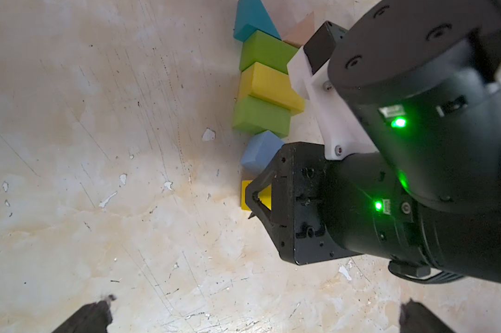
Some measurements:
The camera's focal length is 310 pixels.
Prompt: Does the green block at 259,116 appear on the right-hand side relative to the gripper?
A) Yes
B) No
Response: A)

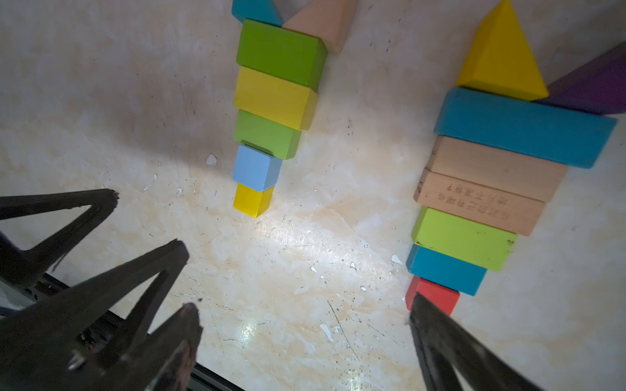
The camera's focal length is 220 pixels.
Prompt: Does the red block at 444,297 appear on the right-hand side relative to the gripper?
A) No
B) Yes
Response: B)

